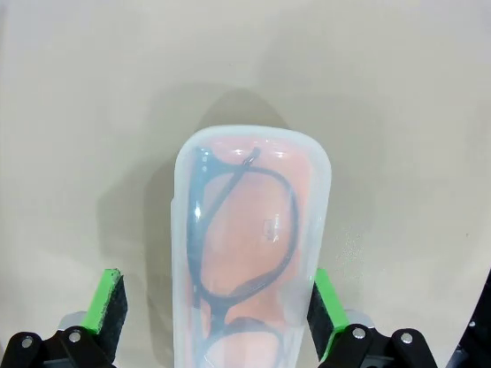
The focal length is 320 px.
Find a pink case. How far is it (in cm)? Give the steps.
Pixel: (249, 244)
Edge pixels: (171, 252), (316, 267)
Size in pixels = sqrt((316 - 171)^2 + (267 - 252)^2) = 146 px
True size: about 6.2 cm
Depth = focal length * true size / size in pixels = 320 * 6.2 / 146 = 13.6 cm
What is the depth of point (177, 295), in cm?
13.7
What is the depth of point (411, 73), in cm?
13.8
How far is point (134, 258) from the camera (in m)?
0.15
